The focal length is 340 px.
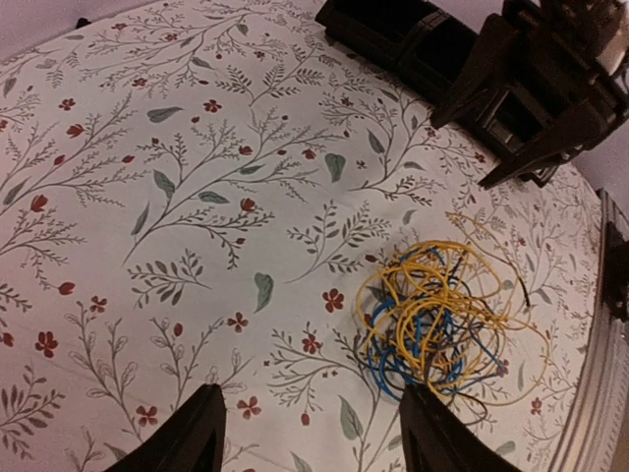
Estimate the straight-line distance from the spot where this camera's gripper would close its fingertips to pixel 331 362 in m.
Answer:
0.122

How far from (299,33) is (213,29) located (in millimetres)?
111

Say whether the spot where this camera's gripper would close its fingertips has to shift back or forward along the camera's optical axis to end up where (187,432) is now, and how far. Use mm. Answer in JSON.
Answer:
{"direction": "back", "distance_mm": 26}

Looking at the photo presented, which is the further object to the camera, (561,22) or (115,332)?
(115,332)

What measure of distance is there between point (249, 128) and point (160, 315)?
0.174 metres

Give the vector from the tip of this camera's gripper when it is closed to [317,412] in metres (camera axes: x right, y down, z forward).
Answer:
(0.003, 0.062, 0.098)

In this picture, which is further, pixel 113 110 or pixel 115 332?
pixel 113 110

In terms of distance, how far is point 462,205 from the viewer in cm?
32.1

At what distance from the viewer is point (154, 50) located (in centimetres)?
29.8

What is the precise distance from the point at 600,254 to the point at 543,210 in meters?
0.162

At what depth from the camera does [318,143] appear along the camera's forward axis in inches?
11.72

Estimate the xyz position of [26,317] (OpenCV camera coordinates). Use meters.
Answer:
(-0.186, 0.055, 0.158)

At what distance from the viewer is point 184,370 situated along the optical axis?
0.181 m

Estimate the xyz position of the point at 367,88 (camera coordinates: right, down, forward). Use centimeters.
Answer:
(6.5, -16.9, 36.6)

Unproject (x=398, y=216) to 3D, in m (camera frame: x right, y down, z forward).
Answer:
(0.075, -0.013, 0.285)

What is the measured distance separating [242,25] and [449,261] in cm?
36.5

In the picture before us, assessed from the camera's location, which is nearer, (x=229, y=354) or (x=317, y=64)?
(x=229, y=354)

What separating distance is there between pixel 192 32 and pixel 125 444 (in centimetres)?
40.2

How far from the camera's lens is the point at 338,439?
18.7 cm

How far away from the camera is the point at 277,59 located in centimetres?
34.4

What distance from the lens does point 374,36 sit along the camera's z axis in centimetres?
35.9

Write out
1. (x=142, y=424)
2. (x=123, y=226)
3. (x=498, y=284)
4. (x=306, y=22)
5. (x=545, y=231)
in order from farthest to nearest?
(x=306, y=22), (x=545, y=231), (x=498, y=284), (x=123, y=226), (x=142, y=424)

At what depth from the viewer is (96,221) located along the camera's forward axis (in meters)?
0.204

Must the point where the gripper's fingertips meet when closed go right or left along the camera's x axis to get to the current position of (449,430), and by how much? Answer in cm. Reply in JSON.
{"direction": "right", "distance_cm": 3.2}

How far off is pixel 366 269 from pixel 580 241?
373mm

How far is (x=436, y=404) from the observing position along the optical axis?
77mm

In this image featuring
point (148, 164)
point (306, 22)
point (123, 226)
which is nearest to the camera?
point (123, 226)
